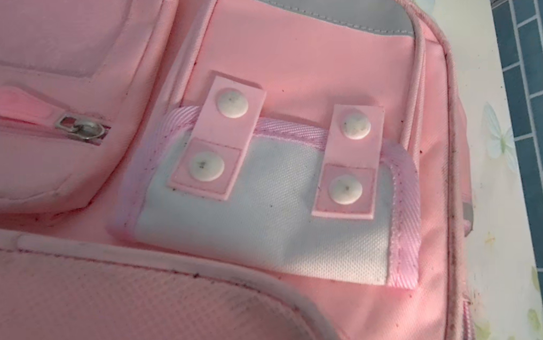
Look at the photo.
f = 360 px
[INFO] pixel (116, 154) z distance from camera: 19.8 centimetres
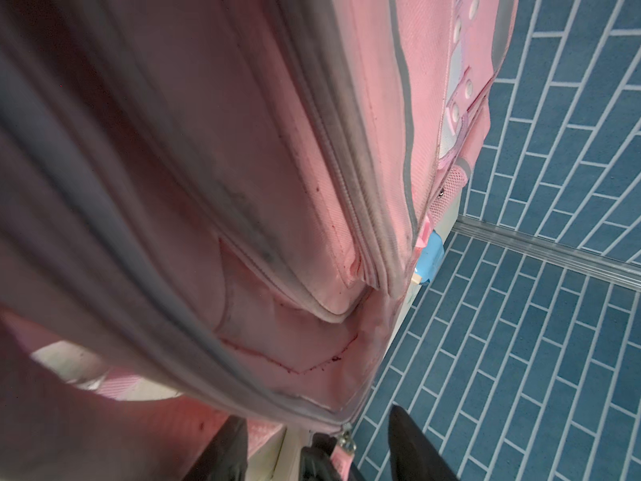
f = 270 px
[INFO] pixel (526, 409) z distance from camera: 52.6 centimetres
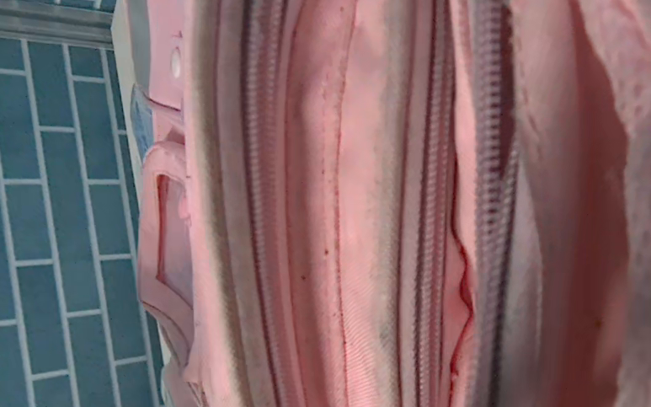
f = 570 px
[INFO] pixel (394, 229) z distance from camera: 12.5 centimetres
